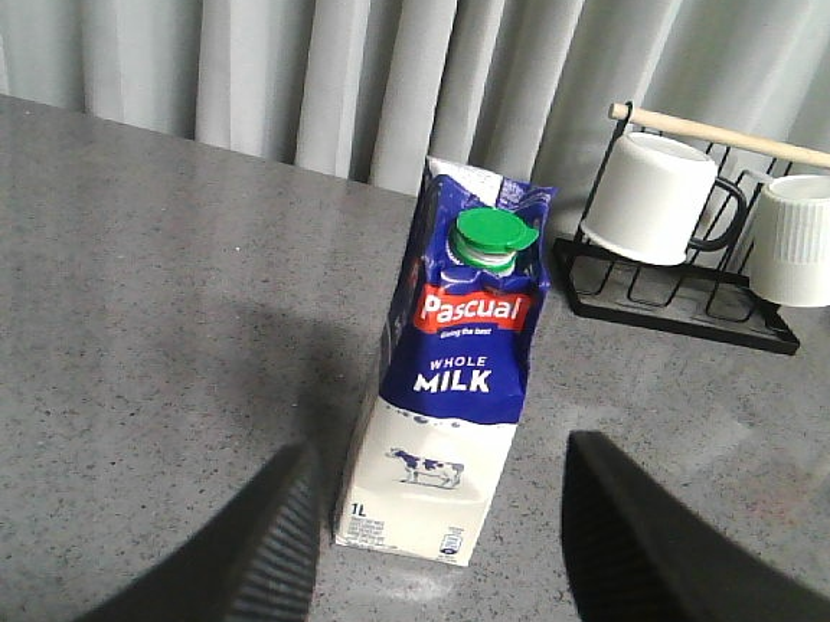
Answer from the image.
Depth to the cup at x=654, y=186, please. roughly 22.8 in
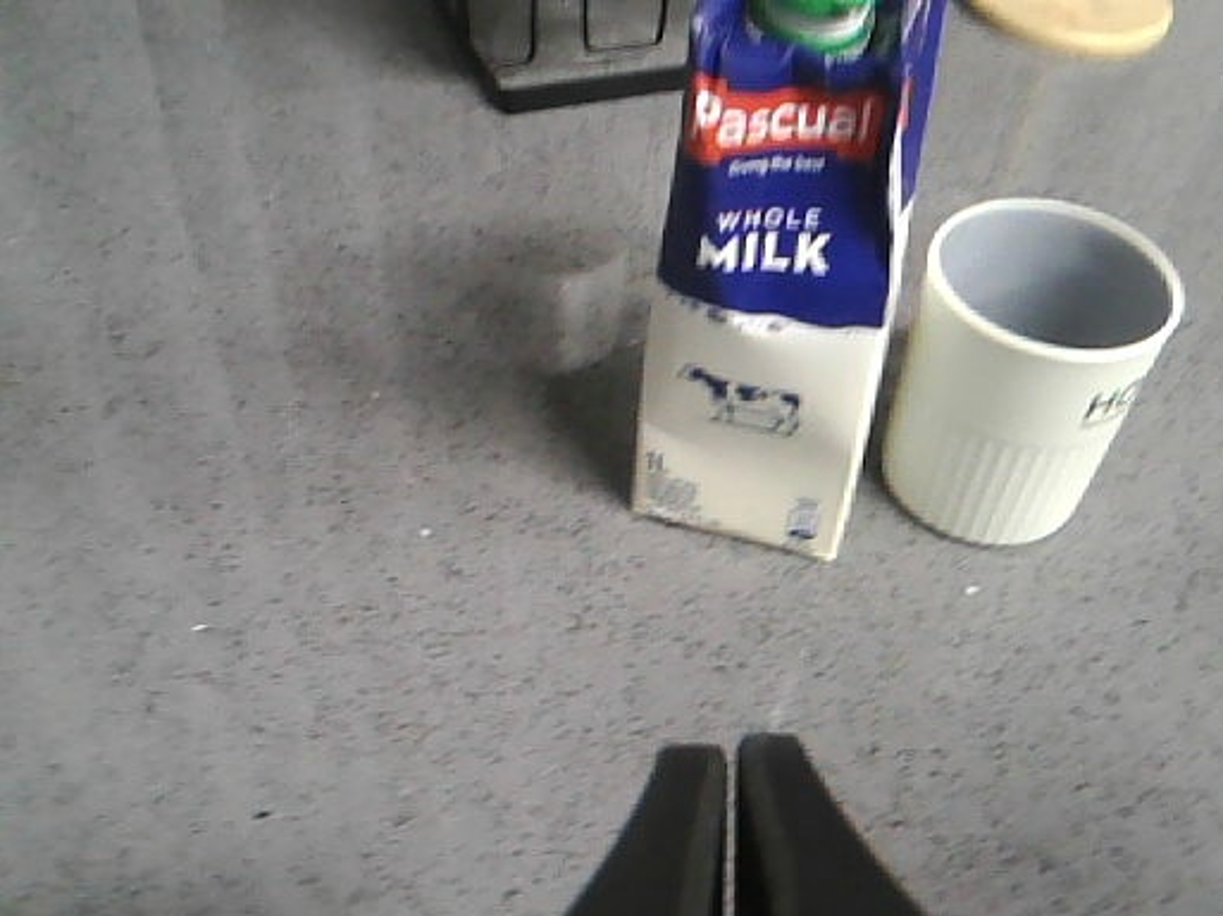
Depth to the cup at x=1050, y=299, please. roughly 16.8 in
